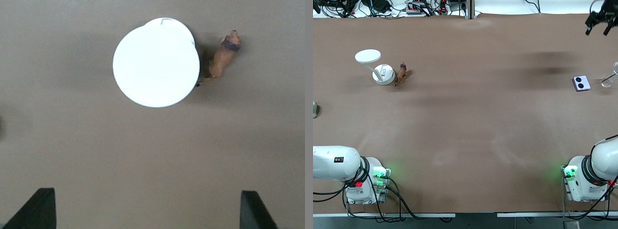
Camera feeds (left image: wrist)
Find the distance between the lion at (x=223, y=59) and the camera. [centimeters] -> Around 56.5 cm.
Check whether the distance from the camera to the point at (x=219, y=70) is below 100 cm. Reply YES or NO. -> YES.
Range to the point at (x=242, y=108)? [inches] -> Around 25.3 in.
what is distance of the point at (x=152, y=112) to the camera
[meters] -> Around 0.663 m.
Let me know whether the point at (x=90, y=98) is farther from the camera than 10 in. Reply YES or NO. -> YES.
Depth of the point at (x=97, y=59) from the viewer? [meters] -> Around 0.646 m.
